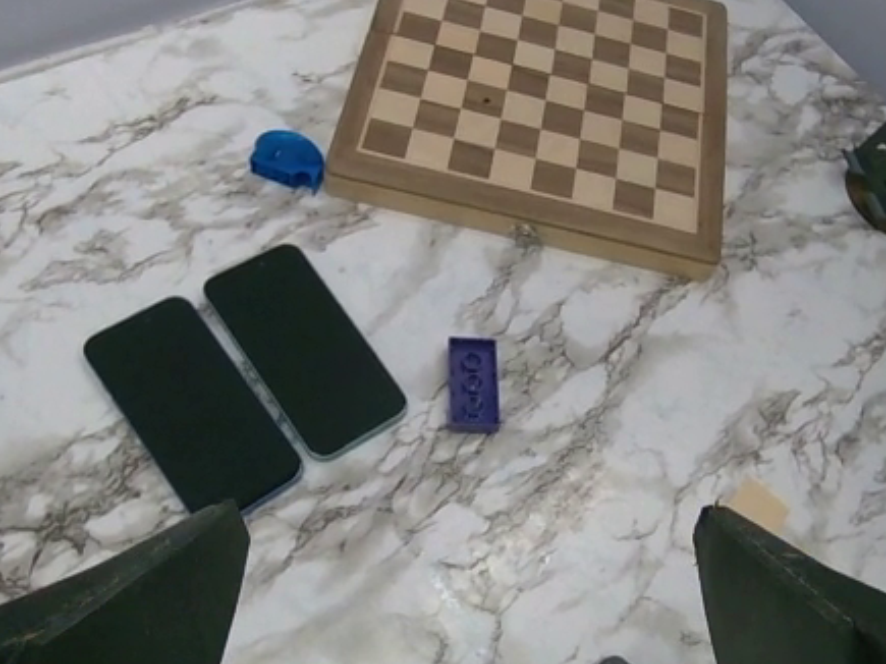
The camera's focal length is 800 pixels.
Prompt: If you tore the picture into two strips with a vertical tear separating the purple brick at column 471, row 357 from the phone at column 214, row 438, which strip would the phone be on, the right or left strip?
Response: left

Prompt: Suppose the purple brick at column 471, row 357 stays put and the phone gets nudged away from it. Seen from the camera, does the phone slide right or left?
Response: left

